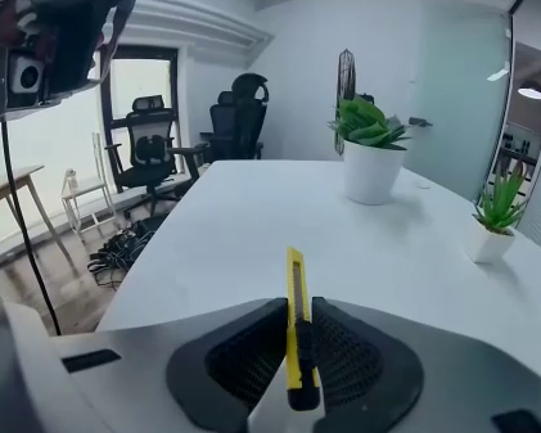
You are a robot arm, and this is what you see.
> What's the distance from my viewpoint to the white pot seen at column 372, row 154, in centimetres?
Around 24.9 centimetres.
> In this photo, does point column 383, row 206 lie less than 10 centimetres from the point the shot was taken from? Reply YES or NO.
NO
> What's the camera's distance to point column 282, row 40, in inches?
Close to 79.7 inches.
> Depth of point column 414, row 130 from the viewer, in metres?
Depth: 1.495 metres.
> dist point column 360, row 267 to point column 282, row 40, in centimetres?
approx 301.2 centimetres
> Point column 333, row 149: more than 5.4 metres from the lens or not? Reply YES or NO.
NO
